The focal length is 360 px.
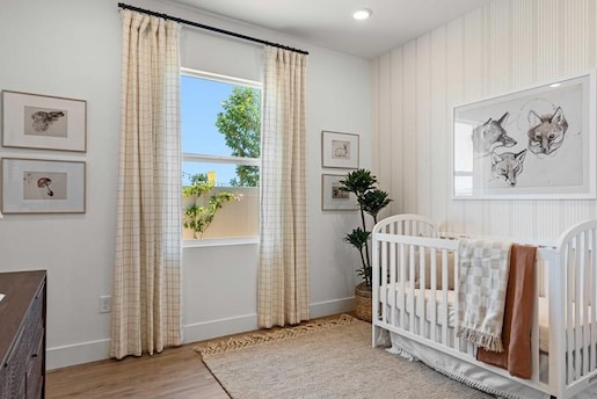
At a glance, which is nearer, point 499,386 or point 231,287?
point 499,386

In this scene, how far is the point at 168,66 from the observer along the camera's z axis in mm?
2785

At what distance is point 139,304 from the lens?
2.61 meters

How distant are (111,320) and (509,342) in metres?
2.50

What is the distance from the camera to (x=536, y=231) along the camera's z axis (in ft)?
7.83

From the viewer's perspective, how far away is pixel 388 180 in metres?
3.66

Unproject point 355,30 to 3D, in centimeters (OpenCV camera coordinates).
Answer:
(51, -150, 325)

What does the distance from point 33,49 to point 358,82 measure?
8.99 ft

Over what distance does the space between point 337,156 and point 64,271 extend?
8.12 feet

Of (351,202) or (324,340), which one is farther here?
(351,202)

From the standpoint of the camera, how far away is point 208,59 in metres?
3.03

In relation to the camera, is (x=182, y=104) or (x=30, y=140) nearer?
(x=30, y=140)

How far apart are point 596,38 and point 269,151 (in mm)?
2361

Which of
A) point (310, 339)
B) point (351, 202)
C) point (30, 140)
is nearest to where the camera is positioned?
point (30, 140)

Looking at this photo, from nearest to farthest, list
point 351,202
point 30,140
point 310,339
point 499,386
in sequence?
point 499,386, point 30,140, point 310,339, point 351,202

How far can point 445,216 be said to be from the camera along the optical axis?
10.00 ft

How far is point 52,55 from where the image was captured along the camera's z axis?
250 centimetres

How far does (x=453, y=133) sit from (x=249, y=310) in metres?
2.30

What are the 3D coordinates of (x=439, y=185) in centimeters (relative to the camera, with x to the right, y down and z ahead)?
(124, -12, 312)

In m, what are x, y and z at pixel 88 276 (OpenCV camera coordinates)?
(-1.44, 0.53, 2.55)

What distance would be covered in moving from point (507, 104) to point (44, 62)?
3194 mm

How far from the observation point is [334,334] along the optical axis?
117 inches

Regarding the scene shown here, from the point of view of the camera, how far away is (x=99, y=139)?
8.57 feet
